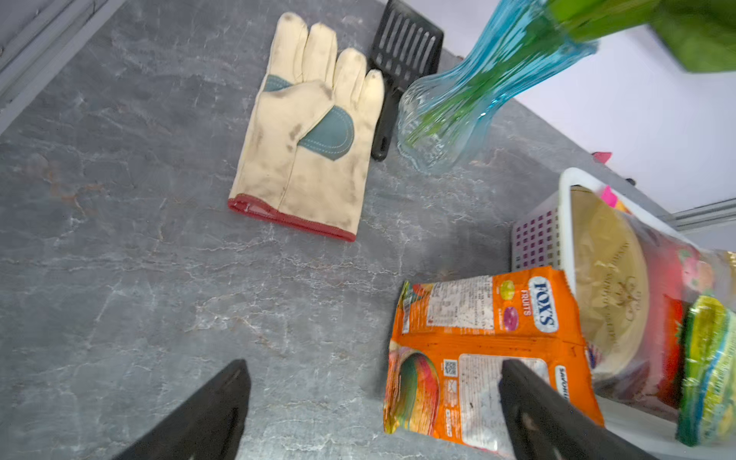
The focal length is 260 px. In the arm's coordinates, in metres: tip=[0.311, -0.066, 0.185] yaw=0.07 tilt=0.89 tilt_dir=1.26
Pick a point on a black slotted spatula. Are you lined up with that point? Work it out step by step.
Black slotted spatula: pixel (406, 51)
Going straight down, the gripper lands at: (295, 343)
Gap right in the picture ≈ 0.118 m
Gap up in the picture ≈ 0.363 m
Picture right, in the arm's axes = (cos(yaw), sin(yaw)) = (cos(0.07), sin(0.07)) = (0.998, 0.070)
Picture up, in the arm's axes = (-sin(yaw), cos(yaw)) = (-0.070, 0.998)
Move = gap right * picture right + gap up * picture up = 0.118 * (0.998, 0.070) + 0.363 * (-0.070, 0.998) = (0.092, 0.371) m
Target = tip + move = (0.311, -0.066) + (0.092, 0.371) = (0.403, 0.305) m
Distance to move = sqrt(0.092^2 + 0.371^2) = 0.382 m
Lined up (within 0.02 m)? 0.382 >= 0.02, so no
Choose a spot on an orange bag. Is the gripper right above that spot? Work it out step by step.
Orange bag: pixel (489, 350)
Going straight down, the gripper lands at: (295, 343)
Gap right in the picture ≈ 0.129 m
Gap up in the picture ≈ -0.003 m
Picture right, in the arm's axes = (cos(yaw), sin(yaw)) = (cos(0.07), sin(0.07)) = (0.998, 0.070)
Picture up, in the arm's axes = (-sin(yaw), cos(yaw)) = (-0.070, 0.998)
Move = gap right * picture right + gap up * picture up = 0.129 * (0.998, 0.070) + (-0.003) * (-0.070, 0.998) = (0.129, 0.006) m
Target = tip + move = (0.311, -0.066) + (0.129, 0.006) = (0.440, -0.060) m
Distance to move = sqrt(0.129^2 + 0.006^2) = 0.129 m
Lined up (within 0.02 m)? 0.129 >= 0.02, so no
